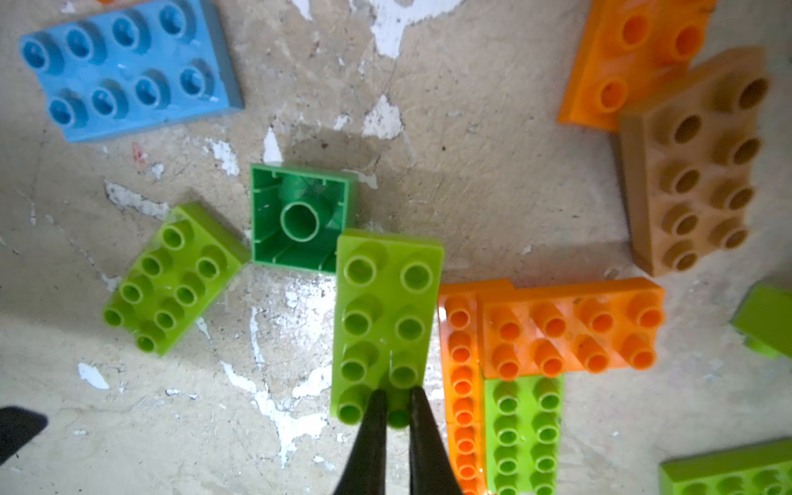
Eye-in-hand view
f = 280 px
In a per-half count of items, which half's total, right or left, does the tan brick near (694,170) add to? Right
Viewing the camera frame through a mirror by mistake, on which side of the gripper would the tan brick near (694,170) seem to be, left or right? Left
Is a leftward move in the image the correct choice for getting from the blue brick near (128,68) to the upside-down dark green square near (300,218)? No
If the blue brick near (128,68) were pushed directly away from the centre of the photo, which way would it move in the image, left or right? Left
